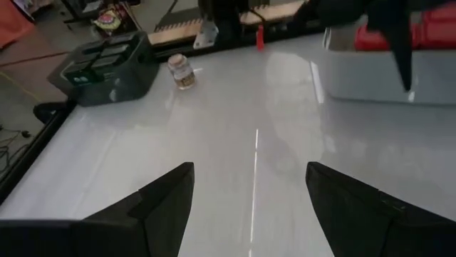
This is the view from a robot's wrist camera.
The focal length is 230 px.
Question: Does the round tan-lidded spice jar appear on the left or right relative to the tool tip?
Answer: left

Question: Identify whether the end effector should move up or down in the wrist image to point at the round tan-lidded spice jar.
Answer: up

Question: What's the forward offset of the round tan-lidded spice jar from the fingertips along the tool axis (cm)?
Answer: 34.4 cm

